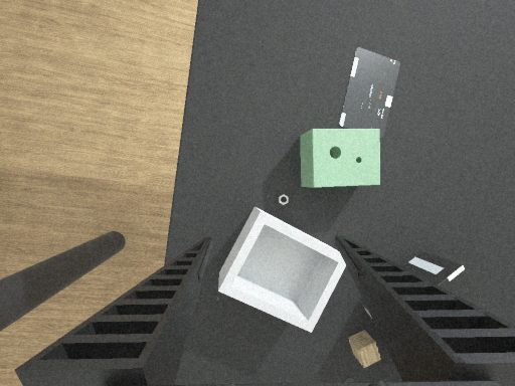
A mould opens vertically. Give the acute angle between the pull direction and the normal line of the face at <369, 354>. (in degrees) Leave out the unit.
0
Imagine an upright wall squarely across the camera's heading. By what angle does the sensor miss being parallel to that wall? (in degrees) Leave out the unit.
81
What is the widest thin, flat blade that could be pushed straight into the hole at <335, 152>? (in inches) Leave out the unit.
0.4
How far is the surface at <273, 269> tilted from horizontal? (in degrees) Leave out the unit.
0
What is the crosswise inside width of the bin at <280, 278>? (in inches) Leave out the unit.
2.4
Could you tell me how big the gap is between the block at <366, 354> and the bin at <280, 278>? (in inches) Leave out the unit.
2.8
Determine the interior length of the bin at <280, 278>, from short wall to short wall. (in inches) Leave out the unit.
3.1
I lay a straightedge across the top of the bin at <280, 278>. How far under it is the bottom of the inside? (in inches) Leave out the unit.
1.2
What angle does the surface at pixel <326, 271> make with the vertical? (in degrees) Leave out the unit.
0
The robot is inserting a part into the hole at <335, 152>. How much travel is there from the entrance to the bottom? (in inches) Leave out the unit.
0.6
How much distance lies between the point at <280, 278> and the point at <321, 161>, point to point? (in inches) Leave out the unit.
4.9
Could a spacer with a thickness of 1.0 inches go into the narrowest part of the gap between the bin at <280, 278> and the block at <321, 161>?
yes
